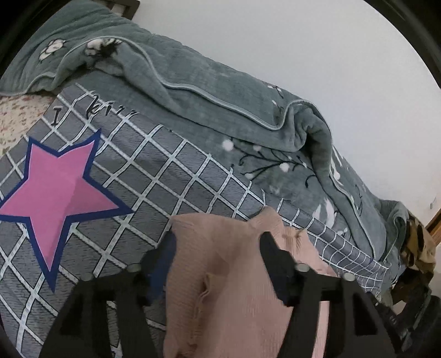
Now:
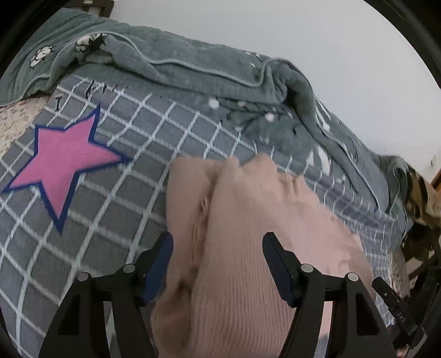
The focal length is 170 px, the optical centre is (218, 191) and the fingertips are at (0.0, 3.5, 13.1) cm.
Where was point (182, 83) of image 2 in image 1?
[196, 116]
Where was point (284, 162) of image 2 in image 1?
[291, 214]
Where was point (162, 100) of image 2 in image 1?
[172, 135]
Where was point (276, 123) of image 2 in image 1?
[290, 173]
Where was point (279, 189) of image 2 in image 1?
[282, 245]
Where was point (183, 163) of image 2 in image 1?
[187, 218]
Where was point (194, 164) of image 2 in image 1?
[198, 219]
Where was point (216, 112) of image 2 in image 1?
[229, 155]
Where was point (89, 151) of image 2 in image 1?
[84, 190]
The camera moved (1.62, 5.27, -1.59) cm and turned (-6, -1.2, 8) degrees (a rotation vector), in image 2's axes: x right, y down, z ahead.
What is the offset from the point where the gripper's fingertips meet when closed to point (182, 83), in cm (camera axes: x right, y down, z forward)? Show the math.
In image 1: (196, 116)
Lens distortion: too large to triangulate
Depth by eye ~ 25.1 cm
Right of the camera ~ -6.3 cm
Down from the camera ~ -19.2 cm
Offset = (right, down, depth) - fingertips = (-6.3, -19.2, 25.1) - (0.0, 3.5, 13.1) = (-6.3, -22.7, 12.0) cm
Between the fingers? no
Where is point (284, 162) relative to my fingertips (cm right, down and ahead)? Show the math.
In image 1: (291, 214)
Lens distortion: too large to triangulate
Depth by eye ~ 32.9 cm
Right of the camera ~ 13.8 cm
Down from the camera ~ -6.2 cm
Offset = (right, down, depth) - fingertips = (13.8, -6.2, 32.9) - (0.0, 3.5, 13.1) = (13.8, -9.7, 19.8) cm
Between the fingers? no
